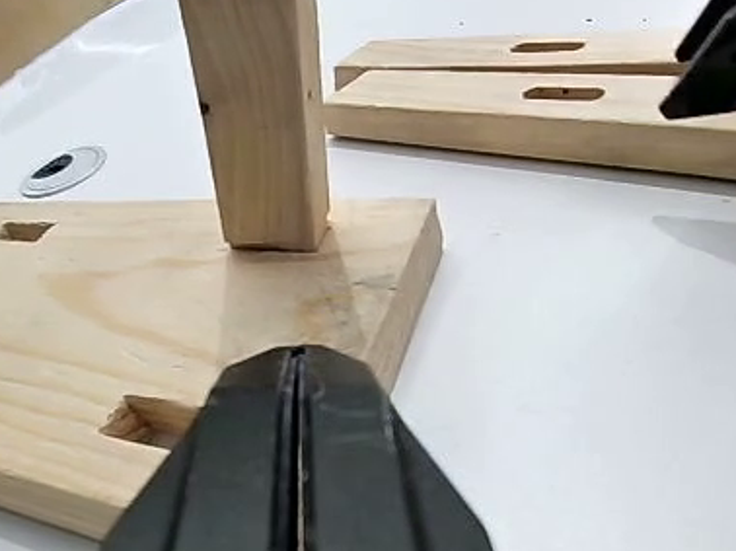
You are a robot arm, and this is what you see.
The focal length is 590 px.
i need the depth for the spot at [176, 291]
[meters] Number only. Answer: 0.198
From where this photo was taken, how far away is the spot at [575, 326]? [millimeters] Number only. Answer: 186
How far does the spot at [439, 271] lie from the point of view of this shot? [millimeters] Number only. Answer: 217
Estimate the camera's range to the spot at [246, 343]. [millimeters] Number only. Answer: 171
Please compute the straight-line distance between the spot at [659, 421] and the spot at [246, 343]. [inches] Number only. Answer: 4.3
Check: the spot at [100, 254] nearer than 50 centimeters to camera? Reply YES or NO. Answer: YES
